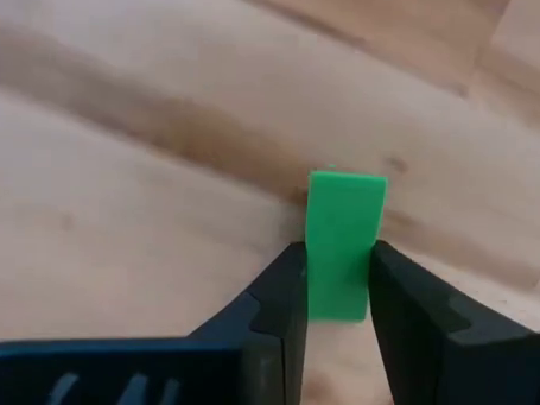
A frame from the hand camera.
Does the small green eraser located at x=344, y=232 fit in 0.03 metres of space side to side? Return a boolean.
true
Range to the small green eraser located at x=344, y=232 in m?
0.099
